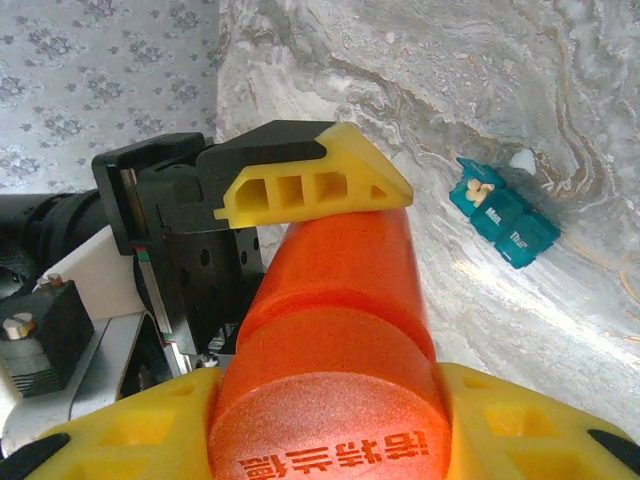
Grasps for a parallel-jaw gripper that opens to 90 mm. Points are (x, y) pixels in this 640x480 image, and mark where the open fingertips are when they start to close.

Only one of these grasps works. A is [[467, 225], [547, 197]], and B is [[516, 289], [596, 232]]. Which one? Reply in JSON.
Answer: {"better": "A", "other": "slips"}

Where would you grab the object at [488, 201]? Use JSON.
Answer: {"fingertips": [[473, 240], [539, 177]]}

